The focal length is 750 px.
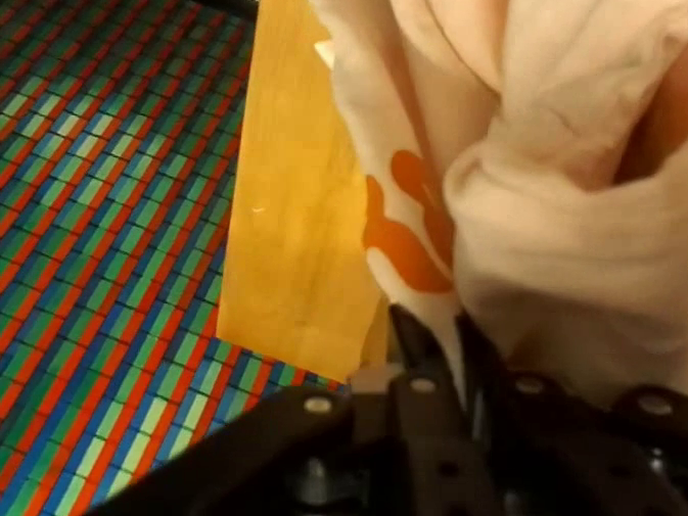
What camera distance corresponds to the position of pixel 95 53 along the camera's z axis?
1120mm

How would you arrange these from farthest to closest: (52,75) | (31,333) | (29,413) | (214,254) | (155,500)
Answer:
1. (52,75)
2. (214,254)
3. (31,333)
4. (29,413)
5. (155,500)

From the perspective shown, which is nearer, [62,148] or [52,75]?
[62,148]

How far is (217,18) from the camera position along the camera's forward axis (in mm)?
1236

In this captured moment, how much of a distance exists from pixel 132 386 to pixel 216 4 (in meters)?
0.730

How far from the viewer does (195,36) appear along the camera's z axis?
1197 mm

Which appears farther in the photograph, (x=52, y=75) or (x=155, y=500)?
(x=52, y=75)

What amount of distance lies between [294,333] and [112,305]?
1.325ft

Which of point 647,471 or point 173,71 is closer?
point 647,471

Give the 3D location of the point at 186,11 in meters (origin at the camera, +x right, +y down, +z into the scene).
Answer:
(-0.262, -0.410, 1.229)

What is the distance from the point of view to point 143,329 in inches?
34.18

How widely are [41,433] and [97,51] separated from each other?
61.5cm

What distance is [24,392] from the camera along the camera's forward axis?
793 millimetres

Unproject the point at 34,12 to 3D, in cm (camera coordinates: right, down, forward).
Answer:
(-48.8, -38.6, 114.9)

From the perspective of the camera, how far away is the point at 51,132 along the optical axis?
101.1 centimetres

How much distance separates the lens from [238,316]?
55.8cm

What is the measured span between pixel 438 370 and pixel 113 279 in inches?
32.10

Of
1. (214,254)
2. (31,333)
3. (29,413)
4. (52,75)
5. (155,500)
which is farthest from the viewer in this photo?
(52,75)

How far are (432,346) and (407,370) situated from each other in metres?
0.013

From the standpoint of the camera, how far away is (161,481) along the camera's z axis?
0.328 feet

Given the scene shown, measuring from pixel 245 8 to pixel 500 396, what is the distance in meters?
1.259

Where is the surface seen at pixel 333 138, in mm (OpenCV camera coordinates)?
(-6, -64, 401)

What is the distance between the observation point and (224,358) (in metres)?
0.871
